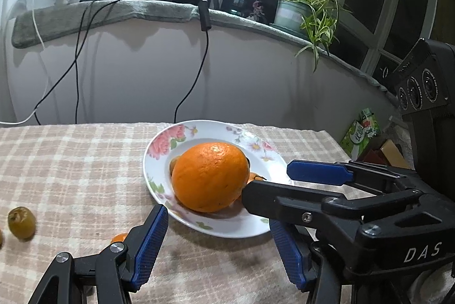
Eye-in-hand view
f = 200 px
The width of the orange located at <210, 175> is 7 centimeters.
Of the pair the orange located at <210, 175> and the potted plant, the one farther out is the potted plant.
